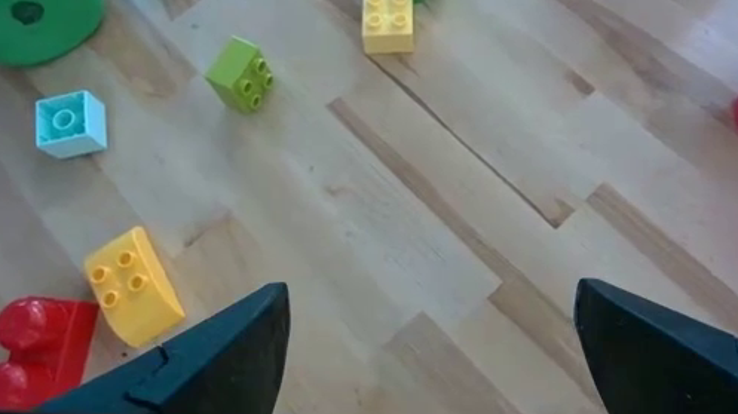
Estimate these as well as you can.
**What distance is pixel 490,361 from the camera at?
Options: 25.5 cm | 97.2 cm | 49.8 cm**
25.5 cm

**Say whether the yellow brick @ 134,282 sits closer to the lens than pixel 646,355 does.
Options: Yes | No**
No

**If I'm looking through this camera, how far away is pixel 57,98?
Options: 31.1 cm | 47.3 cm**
31.1 cm

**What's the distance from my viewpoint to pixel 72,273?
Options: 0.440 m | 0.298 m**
0.298 m

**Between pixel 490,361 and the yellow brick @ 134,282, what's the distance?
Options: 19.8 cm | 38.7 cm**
19.8 cm

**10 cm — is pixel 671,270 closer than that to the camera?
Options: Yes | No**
No

